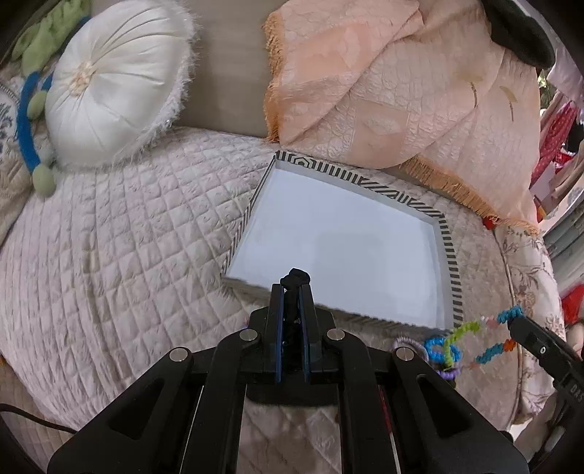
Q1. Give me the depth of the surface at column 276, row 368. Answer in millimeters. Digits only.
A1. 65

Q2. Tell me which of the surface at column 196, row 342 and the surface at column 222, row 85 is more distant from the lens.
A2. surface at column 222, row 85

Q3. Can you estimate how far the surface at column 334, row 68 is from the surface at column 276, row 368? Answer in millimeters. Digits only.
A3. 401

